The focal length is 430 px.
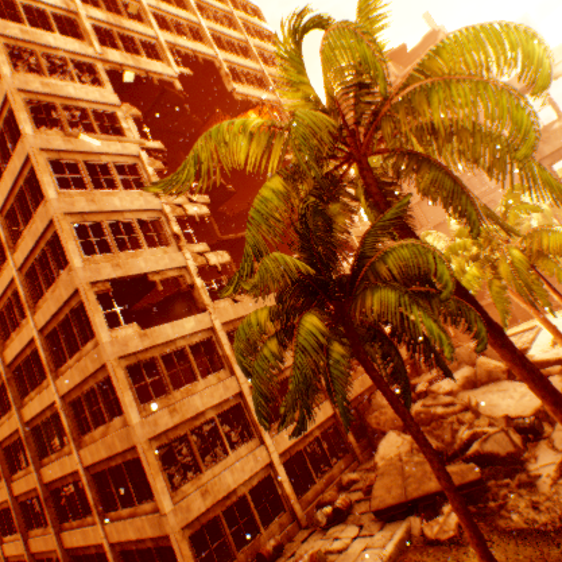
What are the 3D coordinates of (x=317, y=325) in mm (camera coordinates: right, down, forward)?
(522, 630, 6340)

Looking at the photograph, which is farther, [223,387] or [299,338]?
[223,387]

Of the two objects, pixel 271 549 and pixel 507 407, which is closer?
pixel 271 549

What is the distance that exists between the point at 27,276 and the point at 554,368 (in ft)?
82.0

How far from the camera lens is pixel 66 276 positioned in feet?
54.4

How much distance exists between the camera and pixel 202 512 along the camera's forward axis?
605 inches

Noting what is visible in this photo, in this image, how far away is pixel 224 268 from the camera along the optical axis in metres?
37.0

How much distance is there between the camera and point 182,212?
821 inches

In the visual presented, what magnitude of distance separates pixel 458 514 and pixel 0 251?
72.6ft

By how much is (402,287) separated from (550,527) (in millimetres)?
10734

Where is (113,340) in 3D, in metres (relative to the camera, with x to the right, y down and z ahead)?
(-6.06, 2.10, 15.61)

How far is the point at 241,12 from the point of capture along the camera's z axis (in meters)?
35.8

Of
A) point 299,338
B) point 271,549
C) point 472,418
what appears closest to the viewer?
point 299,338

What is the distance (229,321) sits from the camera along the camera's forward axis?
19.9 metres

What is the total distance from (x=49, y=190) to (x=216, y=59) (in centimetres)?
1837

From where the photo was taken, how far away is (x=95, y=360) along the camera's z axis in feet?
52.1

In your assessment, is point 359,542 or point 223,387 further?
point 223,387

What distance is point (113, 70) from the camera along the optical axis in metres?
23.0

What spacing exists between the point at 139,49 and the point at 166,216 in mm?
11667

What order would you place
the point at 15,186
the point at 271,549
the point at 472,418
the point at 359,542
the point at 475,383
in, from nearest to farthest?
1. the point at 359,542
2. the point at 271,549
3. the point at 472,418
4. the point at 15,186
5. the point at 475,383

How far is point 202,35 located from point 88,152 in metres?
16.6

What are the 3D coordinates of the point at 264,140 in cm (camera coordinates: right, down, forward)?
(-35, -295, 886)

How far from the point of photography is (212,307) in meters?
19.3
